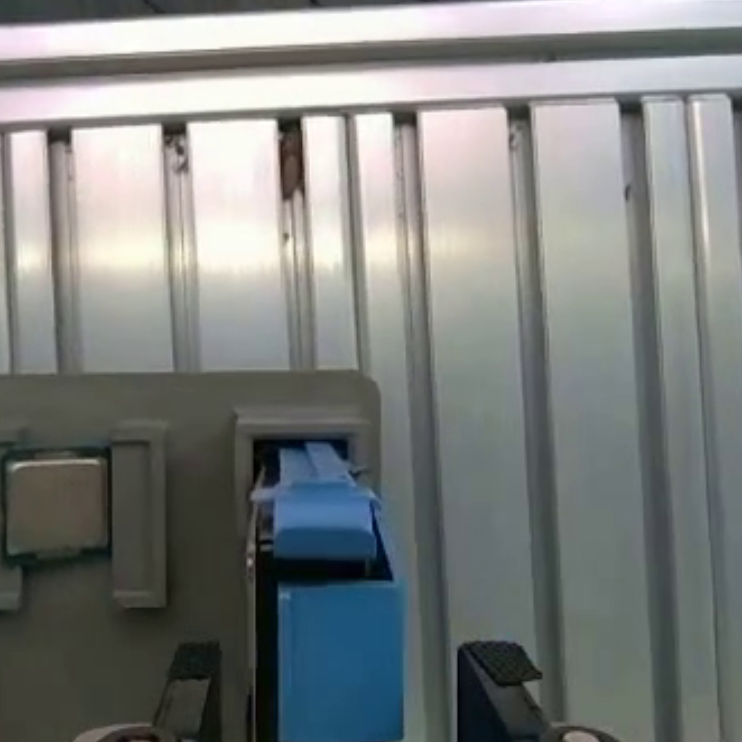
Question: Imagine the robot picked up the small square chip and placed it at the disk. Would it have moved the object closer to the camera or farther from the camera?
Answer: Closer.

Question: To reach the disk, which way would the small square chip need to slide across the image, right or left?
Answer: Right.

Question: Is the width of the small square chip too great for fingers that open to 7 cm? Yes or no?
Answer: No.

